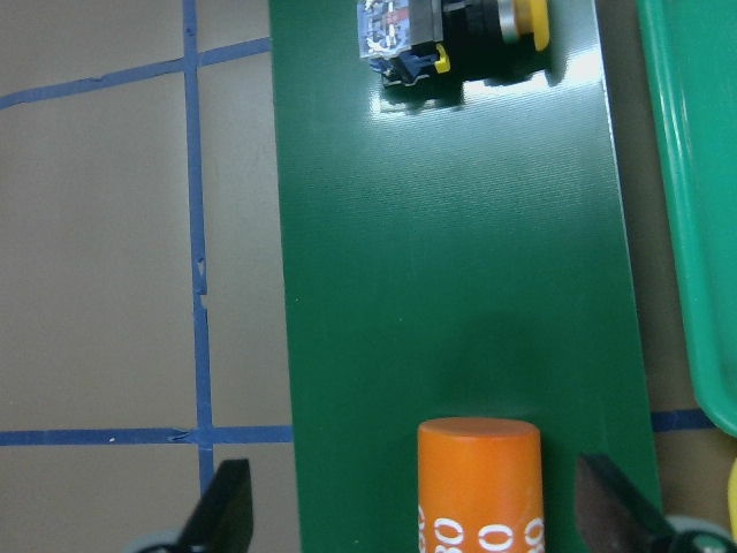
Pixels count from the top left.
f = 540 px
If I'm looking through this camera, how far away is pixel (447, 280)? roughly 9.4 inches
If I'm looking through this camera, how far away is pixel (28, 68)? roughly 15.6 inches
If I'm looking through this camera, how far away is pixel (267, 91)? roughly 13.5 inches
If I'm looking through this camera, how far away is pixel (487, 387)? roughly 9.0 inches
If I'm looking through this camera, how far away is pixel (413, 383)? roughly 9.3 inches
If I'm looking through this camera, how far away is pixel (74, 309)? roughly 14.4 inches
